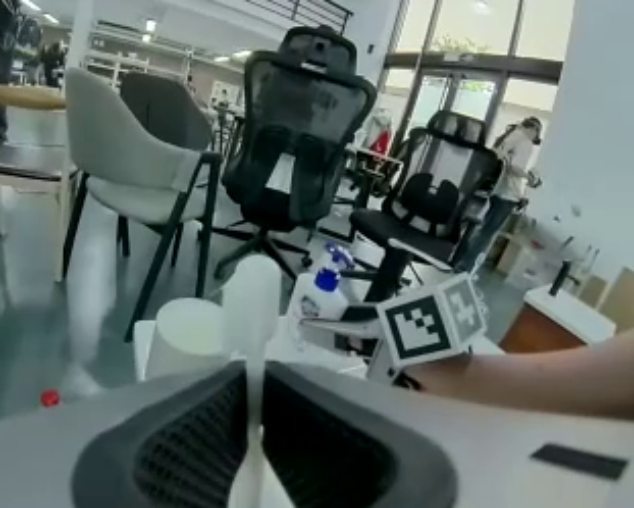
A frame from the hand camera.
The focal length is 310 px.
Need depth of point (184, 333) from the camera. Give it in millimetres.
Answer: about 268 millimetres
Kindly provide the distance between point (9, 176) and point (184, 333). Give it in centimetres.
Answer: about 97.0 centimetres
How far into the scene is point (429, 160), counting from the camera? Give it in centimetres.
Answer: about 176.5 centimetres
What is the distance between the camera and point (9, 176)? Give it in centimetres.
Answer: about 64.7 centimetres
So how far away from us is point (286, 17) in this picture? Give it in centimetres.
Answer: about 470.8 centimetres
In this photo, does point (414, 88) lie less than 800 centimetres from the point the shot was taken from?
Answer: yes
